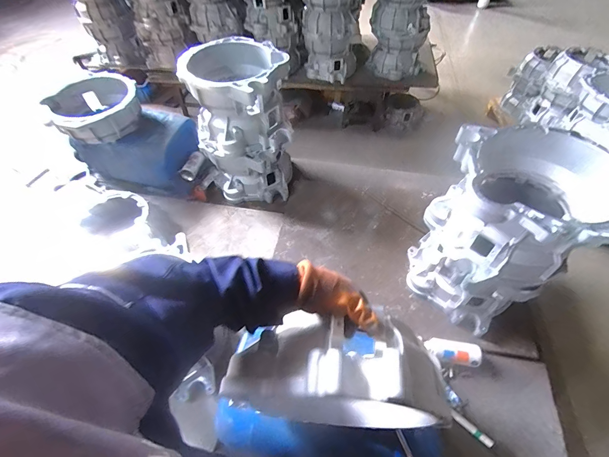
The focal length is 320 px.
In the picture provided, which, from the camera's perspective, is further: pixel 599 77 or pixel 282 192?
pixel 599 77

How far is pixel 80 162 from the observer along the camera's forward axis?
137.0cm

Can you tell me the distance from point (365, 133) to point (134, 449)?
2474 millimetres

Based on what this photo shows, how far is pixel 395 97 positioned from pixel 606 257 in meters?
1.665

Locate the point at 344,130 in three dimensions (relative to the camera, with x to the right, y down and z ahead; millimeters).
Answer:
(299, -740, 2403)

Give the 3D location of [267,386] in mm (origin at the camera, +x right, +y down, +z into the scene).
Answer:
(-48, 204, 409)

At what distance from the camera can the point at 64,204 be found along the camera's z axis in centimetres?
144.3

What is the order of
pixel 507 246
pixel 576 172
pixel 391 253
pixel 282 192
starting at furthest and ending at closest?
pixel 282 192, pixel 391 253, pixel 576 172, pixel 507 246

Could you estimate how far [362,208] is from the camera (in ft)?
4.283

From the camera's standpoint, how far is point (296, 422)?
24.72 inches

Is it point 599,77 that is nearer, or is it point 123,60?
point 599,77

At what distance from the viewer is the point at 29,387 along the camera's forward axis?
159mm

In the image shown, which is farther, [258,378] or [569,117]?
[569,117]

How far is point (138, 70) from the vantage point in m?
2.192

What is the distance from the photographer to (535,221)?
593 mm

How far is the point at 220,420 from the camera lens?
68.5 centimetres

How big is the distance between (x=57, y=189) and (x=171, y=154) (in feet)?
1.876

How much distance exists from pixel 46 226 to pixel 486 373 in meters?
1.887

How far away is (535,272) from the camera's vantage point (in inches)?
30.07

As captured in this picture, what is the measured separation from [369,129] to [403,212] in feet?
4.324

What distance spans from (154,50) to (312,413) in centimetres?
228.8

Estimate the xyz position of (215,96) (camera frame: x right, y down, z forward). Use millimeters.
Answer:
(-283, -418, 1006)

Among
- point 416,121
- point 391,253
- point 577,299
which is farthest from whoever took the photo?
point 416,121
